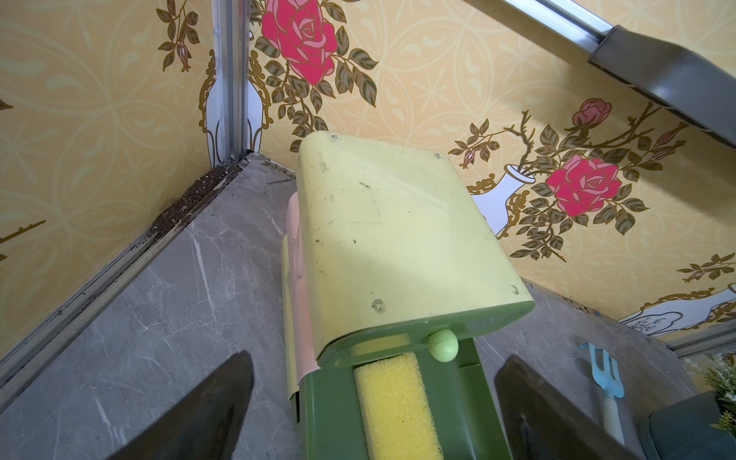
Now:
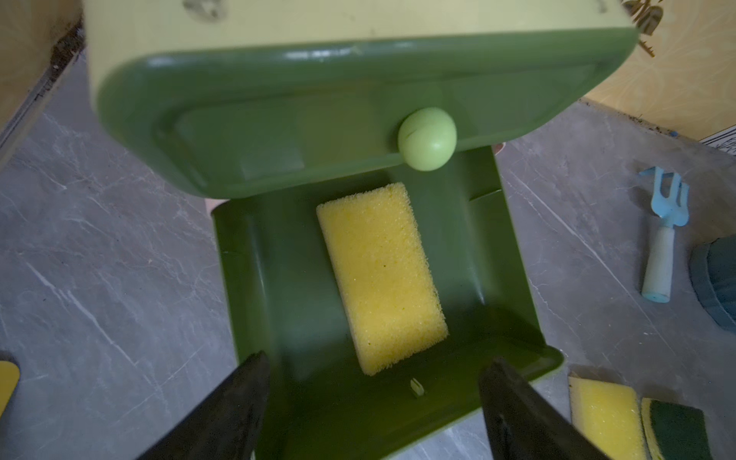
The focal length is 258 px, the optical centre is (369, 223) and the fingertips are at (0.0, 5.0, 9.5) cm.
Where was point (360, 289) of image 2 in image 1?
[385, 442]
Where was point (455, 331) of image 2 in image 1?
out of view
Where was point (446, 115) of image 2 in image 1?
[452, 333]
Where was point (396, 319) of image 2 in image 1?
out of view
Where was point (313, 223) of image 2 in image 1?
[352, 381]
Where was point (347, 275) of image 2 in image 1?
[376, 428]
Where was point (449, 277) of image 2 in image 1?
[448, 434]
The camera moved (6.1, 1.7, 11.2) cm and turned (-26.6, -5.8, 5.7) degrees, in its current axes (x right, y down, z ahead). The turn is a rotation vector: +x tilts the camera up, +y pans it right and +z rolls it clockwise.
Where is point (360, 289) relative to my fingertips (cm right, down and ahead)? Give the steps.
Match in image 1: (385, 442)
Lens distortion: small
Corrected for the turn = (385, 442) rotated by (26.6, 5.8, -5.7) degrees = (418, 284)
Shift in x = 418 - 360 = 58 px
Pixels from centre = 418 - 369 = 49 px
Depth = (focal length · move right - pixels from centre · move ahead) / shift = (258 · 6.1 - 49 · 11.2) / 58 = (1573.8 - 548.8) / 58 = 1025 / 58 = 17.7 cm
Right of the camera ≈ -0.7 cm
Down from the camera ≈ 4.3 cm
Offset = (right, down, depth) - fingertips = (-0.7, 4.3, 17.7) - (0.0, 5.0, 9.5) = (-0.7, -0.7, 8.2) cm
Between the fingers? no
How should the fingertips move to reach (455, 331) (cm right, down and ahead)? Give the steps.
Match in image 1: out of view, so can't triangulate
Estimated depth ≈ 21.3 cm
Right of the camera ≈ 7.1 cm
Down from the camera ≈ 8.4 cm
Offset = (right, down, depth) - fingertips = (7.1, 8.4, 21.3) - (0.0, 5.0, 9.5) = (7.1, 3.4, 11.8) cm
Between the fingers? no
